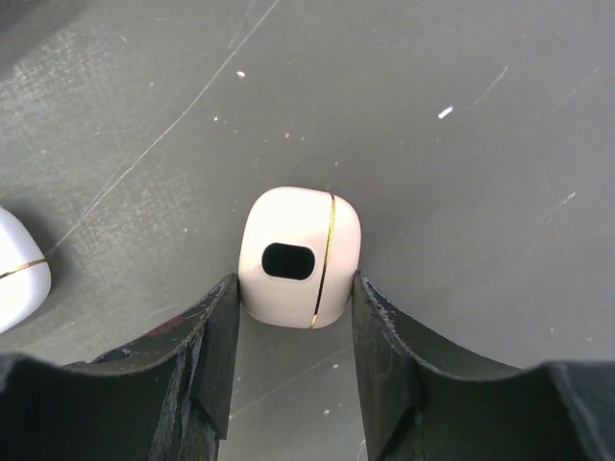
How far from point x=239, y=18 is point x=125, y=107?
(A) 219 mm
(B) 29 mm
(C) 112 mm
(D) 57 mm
D
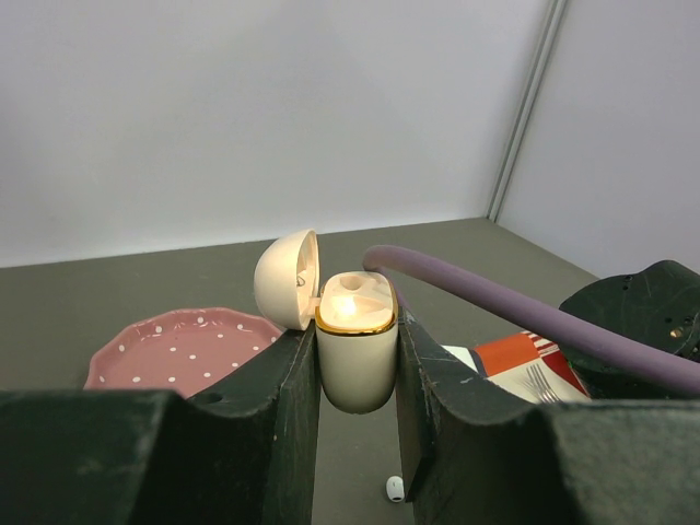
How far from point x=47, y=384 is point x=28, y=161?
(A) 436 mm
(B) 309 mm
B
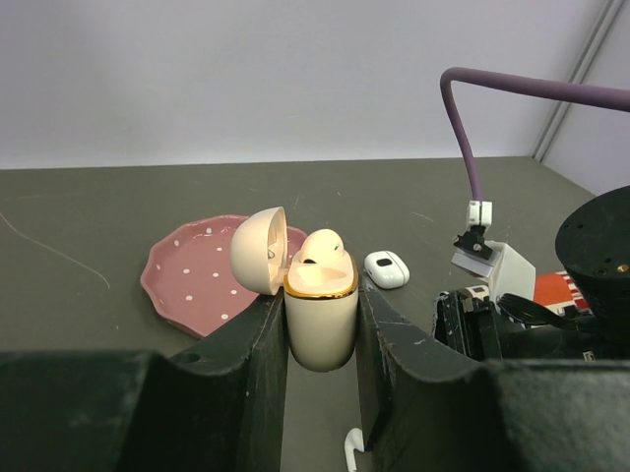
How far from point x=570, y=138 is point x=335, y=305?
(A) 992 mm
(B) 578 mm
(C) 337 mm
A
